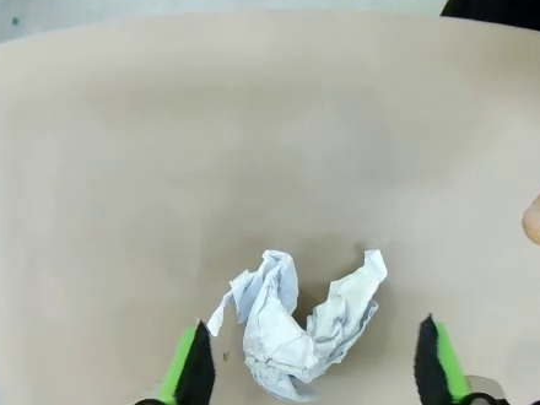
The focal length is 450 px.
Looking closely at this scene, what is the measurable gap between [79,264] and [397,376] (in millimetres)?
151

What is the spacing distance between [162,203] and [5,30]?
1280 millimetres

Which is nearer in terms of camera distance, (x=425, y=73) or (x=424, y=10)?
(x=425, y=73)

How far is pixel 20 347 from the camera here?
0.192m

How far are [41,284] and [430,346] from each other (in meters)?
0.170

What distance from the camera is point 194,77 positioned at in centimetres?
17.8

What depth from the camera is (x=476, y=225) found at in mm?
176

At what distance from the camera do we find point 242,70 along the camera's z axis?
0.580ft

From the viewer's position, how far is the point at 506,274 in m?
0.176

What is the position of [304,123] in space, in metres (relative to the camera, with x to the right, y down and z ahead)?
(0.014, -0.032, 0.177)

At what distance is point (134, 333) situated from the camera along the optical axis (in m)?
0.187

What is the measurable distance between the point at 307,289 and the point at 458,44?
123 millimetres

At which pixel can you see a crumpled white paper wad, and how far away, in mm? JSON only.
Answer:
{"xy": [301, 335], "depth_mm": 140}

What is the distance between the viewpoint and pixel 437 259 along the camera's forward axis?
0.178 meters

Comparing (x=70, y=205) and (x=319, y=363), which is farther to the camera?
(x=70, y=205)

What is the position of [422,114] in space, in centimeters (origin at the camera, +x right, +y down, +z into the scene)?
(6.3, -3.7, 17.4)

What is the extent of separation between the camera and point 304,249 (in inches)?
7.10

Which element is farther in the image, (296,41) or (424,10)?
(424,10)
